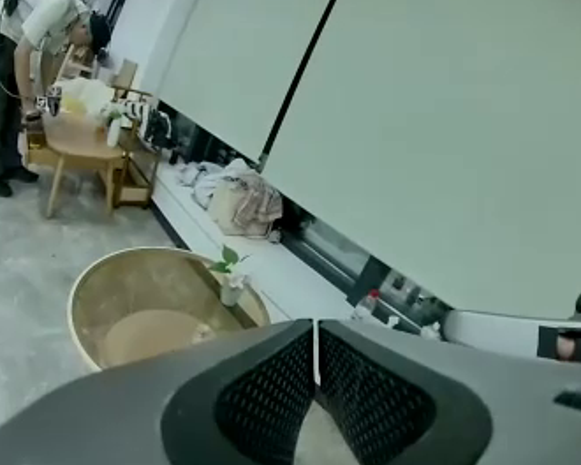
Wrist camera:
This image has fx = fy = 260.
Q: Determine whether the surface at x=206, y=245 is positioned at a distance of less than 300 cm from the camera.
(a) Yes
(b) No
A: a
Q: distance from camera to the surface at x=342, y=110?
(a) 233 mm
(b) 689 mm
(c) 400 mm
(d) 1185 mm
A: d
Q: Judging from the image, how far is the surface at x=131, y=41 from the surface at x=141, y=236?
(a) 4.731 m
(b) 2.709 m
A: b
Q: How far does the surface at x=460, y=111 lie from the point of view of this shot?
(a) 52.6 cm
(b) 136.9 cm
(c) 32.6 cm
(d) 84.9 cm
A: d
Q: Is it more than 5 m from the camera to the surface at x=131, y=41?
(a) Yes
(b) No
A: b
